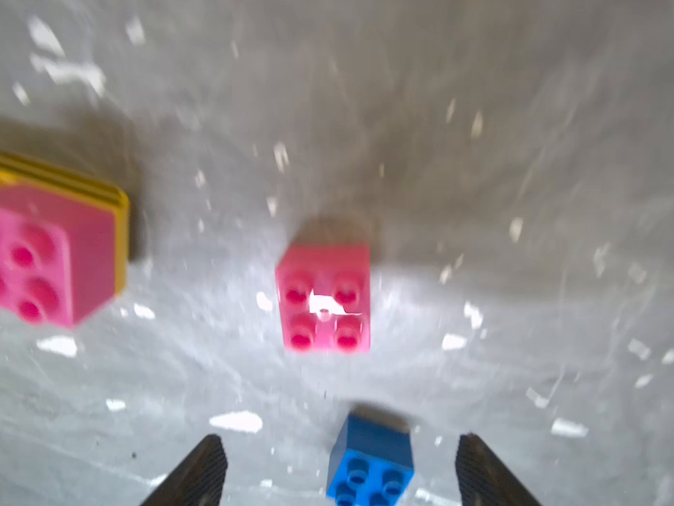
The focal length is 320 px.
Would a coin placed midway between the blue square lego brick at (370, 467) and the pink square brick at (31, 241) be on the right of the pink square brick at (31, 241) in the photo? yes
To pass between the pink square brick at (31, 241) and the blue square lego brick at (370, 467) without going around either, which side of the pink square brick at (31, 241) should the fingers skim past, left or right? right
With equal real widths, which would appear wider in the image: the pink square brick at (31, 241) or the blue square lego brick at (370, 467)? the pink square brick
